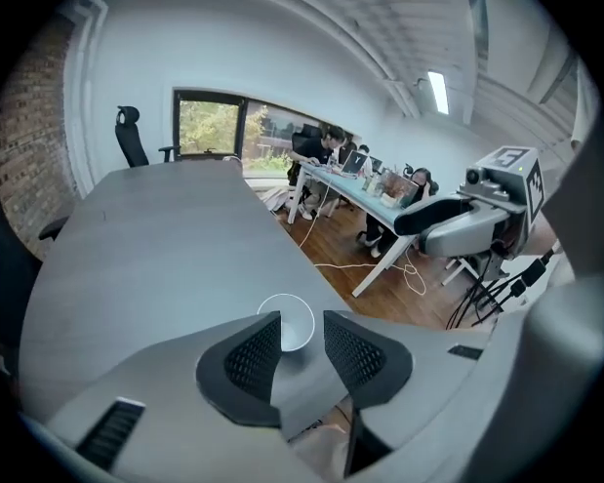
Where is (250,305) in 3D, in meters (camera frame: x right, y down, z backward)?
(-0.094, 0.117, -0.248)

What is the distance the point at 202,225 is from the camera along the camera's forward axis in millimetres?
358

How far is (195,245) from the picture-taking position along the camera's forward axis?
1.004 ft

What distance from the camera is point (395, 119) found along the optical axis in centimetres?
264.0

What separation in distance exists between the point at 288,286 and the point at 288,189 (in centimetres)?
186.1

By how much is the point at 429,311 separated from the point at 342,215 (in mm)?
1878

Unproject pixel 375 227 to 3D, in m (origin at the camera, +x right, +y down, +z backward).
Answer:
(0.870, -0.160, -1.634)

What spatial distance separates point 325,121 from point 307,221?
1.930m

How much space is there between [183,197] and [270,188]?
73.61 inches

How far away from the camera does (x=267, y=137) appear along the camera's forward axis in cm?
193.4

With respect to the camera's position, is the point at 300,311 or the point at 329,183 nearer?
the point at 300,311

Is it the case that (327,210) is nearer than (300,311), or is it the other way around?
(300,311)

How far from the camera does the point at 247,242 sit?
14.35 inches

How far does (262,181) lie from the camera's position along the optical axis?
2.230 meters

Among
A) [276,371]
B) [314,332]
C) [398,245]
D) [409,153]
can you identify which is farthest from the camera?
[409,153]

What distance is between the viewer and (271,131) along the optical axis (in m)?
1.897

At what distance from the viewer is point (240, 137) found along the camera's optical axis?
1.687 m

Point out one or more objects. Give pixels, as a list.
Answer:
- cup (288, 323)
